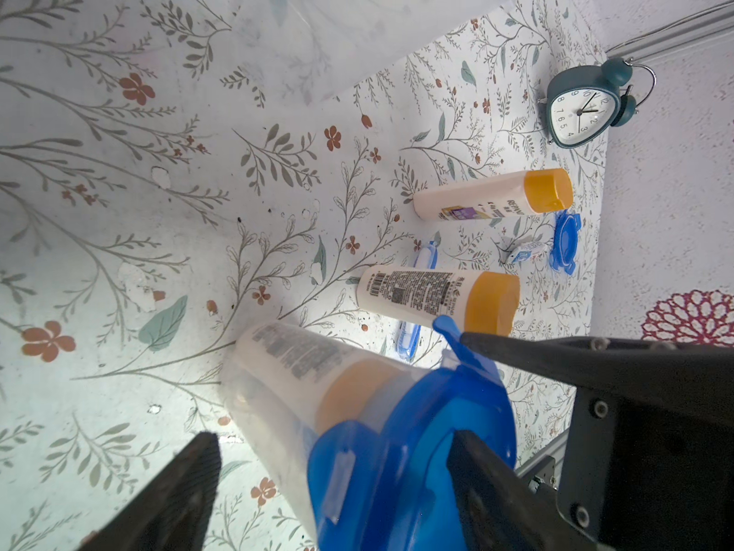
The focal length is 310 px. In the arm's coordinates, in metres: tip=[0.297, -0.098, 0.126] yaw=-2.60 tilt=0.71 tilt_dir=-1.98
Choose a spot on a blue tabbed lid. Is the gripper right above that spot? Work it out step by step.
Blue tabbed lid: at (404, 457)
Going straight down, the gripper lands at: (342, 447)
Error right in the image: about 0.009 m
Error up in the image: about 0.003 m
Image right, in the arm's axes = (cos(yaw), sin(yaw)) = (cos(-2.60), sin(-2.60)) = (-0.857, -0.516)
Image up, in the arm's axes = (-sin(yaw), cos(yaw)) = (0.516, -0.857)
Move = error right * image right + error up * image up = 0.009 * (-0.857, -0.516) + 0.003 * (0.516, -0.857) = (-0.006, -0.007) m
Goal = tip + move = (0.297, -0.098) + (-0.006, -0.007) = (0.291, -0.105) m
Length of the move = sqrt((-0.006)^2 + (-0.007)^2) = 0.009 m
Lined up (within 0.02 m)? 0.009 < 0.02, so yes
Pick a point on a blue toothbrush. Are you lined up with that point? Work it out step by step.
Blue toothbrush: at (406, 338)
Going straight down, the gripper lands at: (342, 447)
Error right in the image: about 0.158 m
Error up in the image: about -0.022 m (measured parallel to the ground, though from here the point appears above the landing spot)
Image right, in the arm's axes = (cos(yaw), sin(yaw)) = (cos(-2.60), sin(-2.60)) = (-0.857, -0.516)
Image up, in the arm's axes = (-sin(yaw), cos(yaw)) = (0.516, -0.857)
Move = error right * image right + error up * image up = 0.158 * (-0.857, -0.516) + (-0.022) * (0.516, -0.857) = (-0.147, -0.063) m
Goal = tip + move = (0.297, -0.098) + (-0.147, -0.063) = (0.150, -0.161) m
Length of the move = sqrt((-0.147)^2 + (-0.063)^2) = 0.160 m
Lined up (within 0.02 m)? 0.160 >= 0.02, so no
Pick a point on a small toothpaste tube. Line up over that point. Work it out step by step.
Small toothpaste tube: at (525, 251)
Going straight down, the gripper lands at: (342, 447)
Error right in the image: about 0.382 m
Error up in the image: about 0.051 m
Image right, in the arm's axes = (cos(yaw), sin(yaw)) = (cos(-2.60), sin(-2.60)) = (-0.857, -0.516)
Image up, in the arm's axes = (-sin(yaw), cos(yaw)) = (0.516, -0.857)
Move = error right * image right + error up * image up = 0.382 * (-0.857, -0.516) + 0.051 * (0.516, -0.857) = (-0.301, -0.241) m
Goal = tip + move = (0.297, -0.098) + (-0.301, -0.241) = (-0.004, -0.339) m
Length of the move = sqrt((-0.301)^2 + (-0.241)^2) = 0.386 m
Already lined up (within 0.02 m)? 0.386 >= 0.02, so no
